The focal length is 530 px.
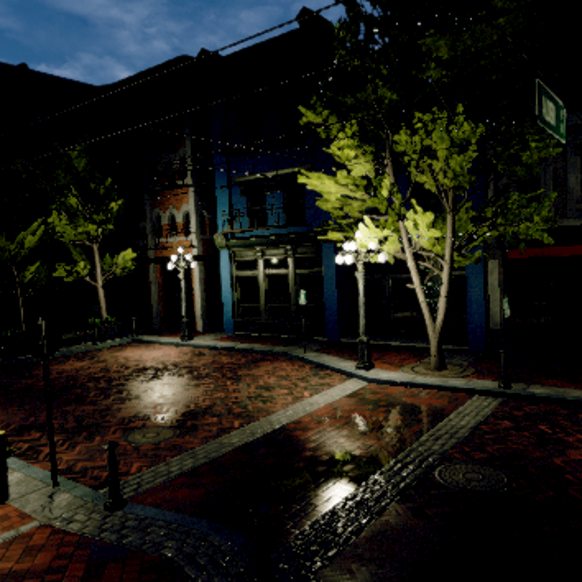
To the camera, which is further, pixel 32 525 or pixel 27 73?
pixel 27 73

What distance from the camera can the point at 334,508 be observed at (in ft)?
22.4

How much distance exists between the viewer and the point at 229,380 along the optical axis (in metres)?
14.2

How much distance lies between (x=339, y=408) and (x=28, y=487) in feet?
20.1

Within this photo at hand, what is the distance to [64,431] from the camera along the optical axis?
10.4 meters

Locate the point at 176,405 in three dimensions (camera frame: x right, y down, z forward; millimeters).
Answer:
(-2662, 2630, 11981)

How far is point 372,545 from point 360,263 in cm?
881

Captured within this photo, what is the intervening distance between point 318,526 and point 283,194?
600 inches

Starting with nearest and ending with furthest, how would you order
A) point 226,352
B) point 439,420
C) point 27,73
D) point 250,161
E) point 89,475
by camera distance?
point 89,475, point 439,420, point 226,352, point 250,161, point 27,73

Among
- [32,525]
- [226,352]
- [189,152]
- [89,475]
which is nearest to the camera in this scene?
[32,525]

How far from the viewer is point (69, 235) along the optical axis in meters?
20.3

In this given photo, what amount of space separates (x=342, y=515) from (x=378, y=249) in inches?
324

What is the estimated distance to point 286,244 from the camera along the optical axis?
19850mm

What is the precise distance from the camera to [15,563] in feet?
18.3

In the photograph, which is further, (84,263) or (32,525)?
(84,263)

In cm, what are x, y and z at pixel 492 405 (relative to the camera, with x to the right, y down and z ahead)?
(409, 234, 1104)

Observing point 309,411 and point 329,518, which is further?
point 309,411

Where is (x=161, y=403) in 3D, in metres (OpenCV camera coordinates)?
(-3.05, 2.64, 12.17)

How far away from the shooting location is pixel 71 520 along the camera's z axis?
6.45m

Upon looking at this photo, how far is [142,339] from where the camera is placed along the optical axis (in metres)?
21.5

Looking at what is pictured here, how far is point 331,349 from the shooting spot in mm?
17465

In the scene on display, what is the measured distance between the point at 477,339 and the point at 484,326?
0.45 meters

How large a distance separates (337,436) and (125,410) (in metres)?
5.10
